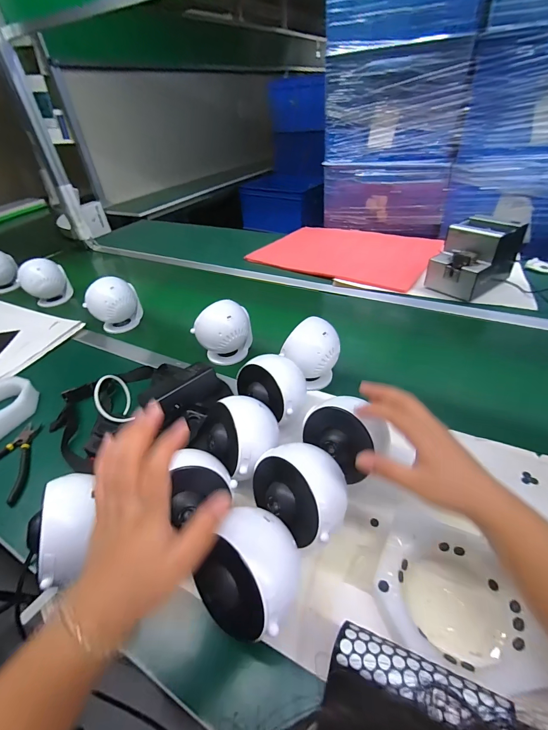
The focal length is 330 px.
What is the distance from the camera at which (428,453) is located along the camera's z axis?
288 mm

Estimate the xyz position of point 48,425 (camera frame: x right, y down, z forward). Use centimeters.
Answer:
(-39.8, 10.6, 57.7)

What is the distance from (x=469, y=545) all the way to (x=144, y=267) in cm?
234.2

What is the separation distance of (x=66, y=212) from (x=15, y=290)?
382 mm

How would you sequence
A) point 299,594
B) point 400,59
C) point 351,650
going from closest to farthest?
point 351,650 → point 299,594 → point 400,59

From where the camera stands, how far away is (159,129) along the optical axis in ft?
7.025

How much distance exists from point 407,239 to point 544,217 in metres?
0.380

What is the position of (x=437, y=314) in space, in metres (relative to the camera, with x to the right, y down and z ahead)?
(0.663, -0.204, 1.323)

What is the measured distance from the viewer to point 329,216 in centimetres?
126.0

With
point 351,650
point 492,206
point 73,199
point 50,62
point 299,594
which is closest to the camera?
point 351,650

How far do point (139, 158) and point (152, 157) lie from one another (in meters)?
0.125

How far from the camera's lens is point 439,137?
979 mm

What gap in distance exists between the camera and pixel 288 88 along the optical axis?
86.65 inches

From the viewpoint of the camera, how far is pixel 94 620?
0.691 feet

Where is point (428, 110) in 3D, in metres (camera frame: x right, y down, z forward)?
(0.451, -0.743, 0.951)

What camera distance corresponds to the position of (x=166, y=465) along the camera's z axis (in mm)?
238

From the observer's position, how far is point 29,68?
5.126 ft

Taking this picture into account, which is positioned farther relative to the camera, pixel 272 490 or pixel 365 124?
pixel 365 124

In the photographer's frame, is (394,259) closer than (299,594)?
No

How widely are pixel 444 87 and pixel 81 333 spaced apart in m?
1.182

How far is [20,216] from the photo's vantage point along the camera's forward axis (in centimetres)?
188.1

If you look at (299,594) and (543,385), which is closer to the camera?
(299,594)

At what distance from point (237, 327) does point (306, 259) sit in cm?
57.7
